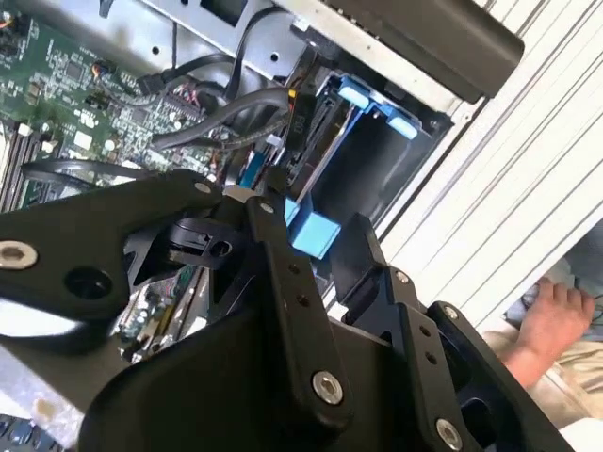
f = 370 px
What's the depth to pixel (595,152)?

37.1 cm.

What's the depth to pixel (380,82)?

19.2 cm.

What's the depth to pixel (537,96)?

34.6 cm.

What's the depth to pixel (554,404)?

56.1 cm.

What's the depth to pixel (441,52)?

17.1 cm.

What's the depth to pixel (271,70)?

23.9 cm.

